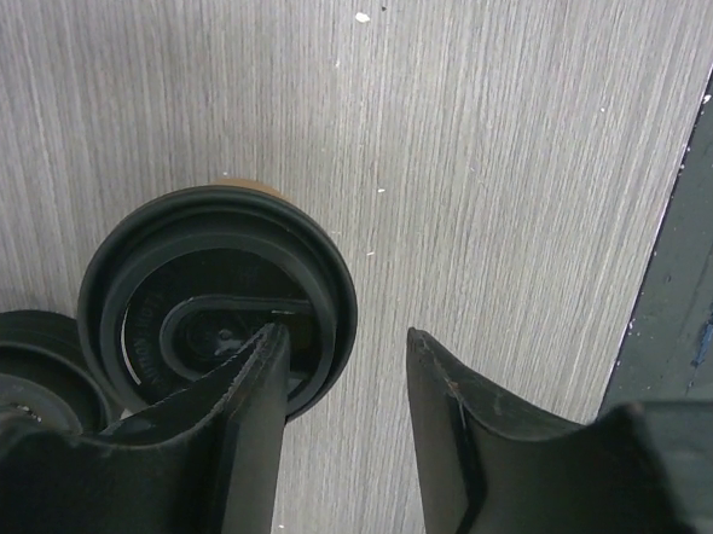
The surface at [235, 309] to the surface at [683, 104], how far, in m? About 0.263 metres
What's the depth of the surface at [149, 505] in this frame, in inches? About 2.1 inches
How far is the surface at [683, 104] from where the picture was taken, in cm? About 25.7 centimetres
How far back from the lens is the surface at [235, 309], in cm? About 14.3 centimetres
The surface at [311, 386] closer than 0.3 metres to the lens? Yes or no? Yes
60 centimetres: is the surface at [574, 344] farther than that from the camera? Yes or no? No
